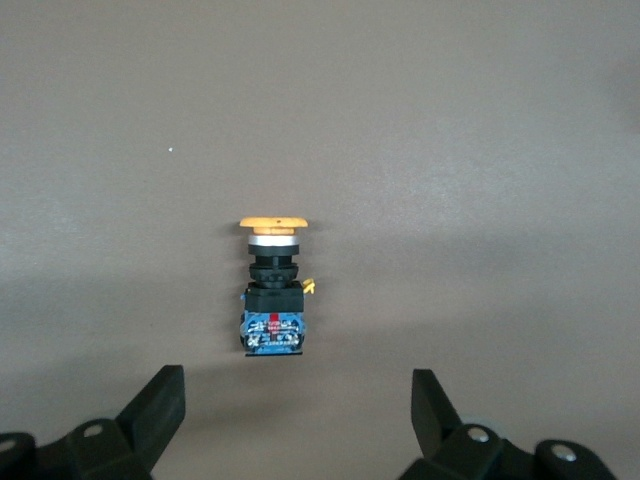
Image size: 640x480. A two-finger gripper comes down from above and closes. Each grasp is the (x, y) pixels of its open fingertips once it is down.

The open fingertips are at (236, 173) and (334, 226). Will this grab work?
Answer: No

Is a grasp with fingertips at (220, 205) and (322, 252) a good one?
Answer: Yes

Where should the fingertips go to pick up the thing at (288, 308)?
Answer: [[222, 285], [328, 283]]

